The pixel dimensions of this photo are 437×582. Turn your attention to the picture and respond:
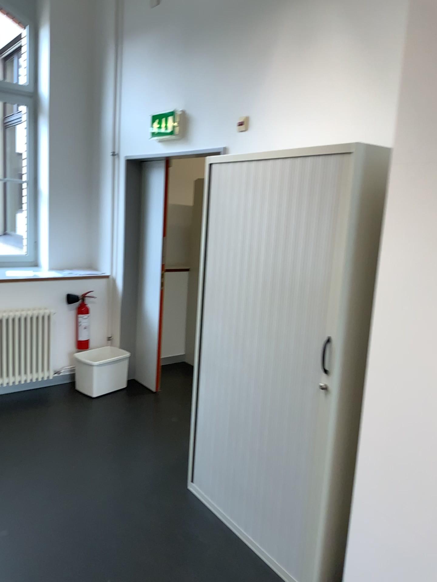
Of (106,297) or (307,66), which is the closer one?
(307,66)

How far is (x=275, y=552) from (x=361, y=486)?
686 millimetres

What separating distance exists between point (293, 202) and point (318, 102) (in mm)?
797

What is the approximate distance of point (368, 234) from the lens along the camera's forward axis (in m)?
1.83

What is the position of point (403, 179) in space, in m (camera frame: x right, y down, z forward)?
(0.62, -0.35, 1.62)

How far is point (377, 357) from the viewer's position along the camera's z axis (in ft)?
5.67

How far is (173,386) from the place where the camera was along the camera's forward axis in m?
4.41

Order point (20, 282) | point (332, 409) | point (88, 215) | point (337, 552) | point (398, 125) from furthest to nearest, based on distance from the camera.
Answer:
point (88, 215) → point (20, 282) → point (337, 552) → point (332, 409) → point (398, 125)

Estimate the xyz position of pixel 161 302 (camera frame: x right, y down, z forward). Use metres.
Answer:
(-0.55, 0.18, 4.77)

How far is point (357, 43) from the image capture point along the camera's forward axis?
231 centimetres

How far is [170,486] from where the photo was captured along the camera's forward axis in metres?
2.82

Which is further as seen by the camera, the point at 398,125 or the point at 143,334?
the point at 143,334

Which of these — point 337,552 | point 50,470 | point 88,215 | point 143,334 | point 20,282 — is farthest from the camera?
point 88,215

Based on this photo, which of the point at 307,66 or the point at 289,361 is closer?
the point at 289,361

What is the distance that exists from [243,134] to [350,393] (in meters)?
1.74

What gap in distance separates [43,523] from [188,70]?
2.94 metres

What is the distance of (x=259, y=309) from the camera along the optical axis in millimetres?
2238

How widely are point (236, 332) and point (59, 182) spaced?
2.88 m

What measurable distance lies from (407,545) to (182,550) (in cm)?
111

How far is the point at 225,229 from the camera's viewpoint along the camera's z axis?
244cm

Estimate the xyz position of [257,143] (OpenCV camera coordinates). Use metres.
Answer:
(0.23, -0.84, 2.88)

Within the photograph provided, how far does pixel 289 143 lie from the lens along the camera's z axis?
2676 millimetres

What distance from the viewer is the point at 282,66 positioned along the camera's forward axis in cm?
269
